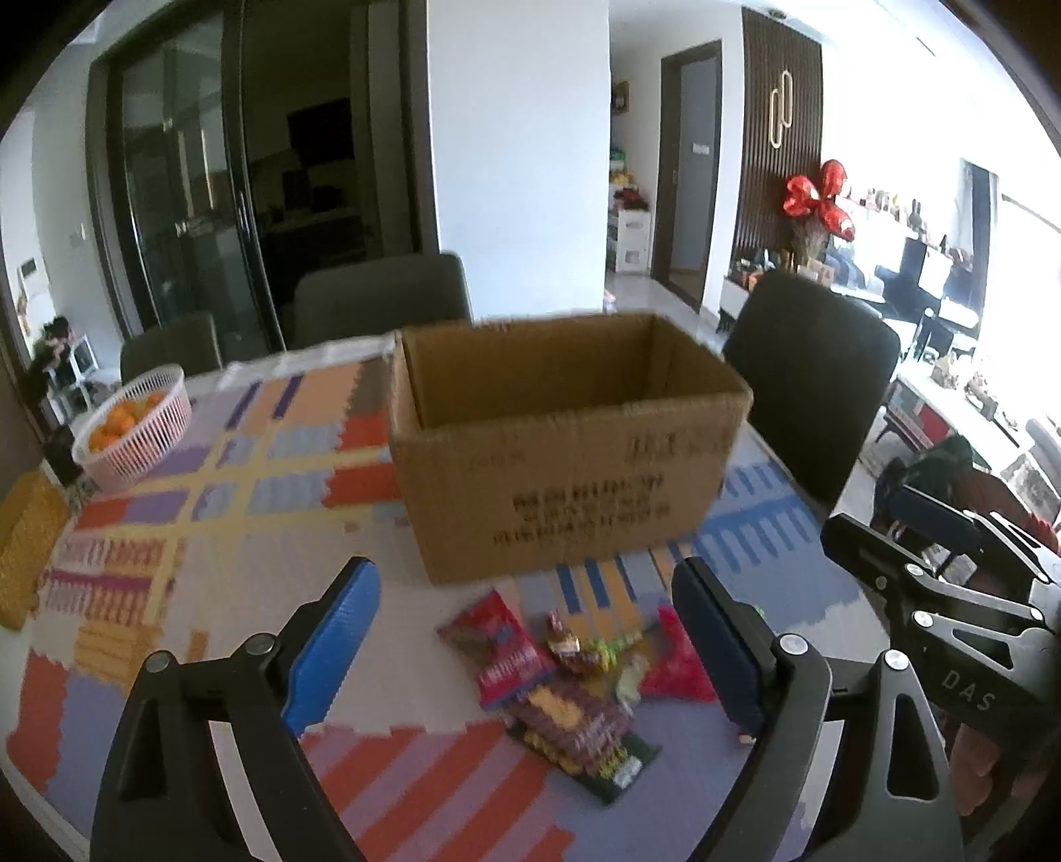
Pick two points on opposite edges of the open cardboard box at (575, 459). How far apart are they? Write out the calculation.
Actual size ~ 20.1 cm
Edges: (558, 316), (588, 559)
Size in the image = sqrt((588 - 558)**2 + (559 - 316)**2) = 245 px
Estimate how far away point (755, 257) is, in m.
2.059
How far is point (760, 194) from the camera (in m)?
1.817
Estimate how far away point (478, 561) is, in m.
0.287
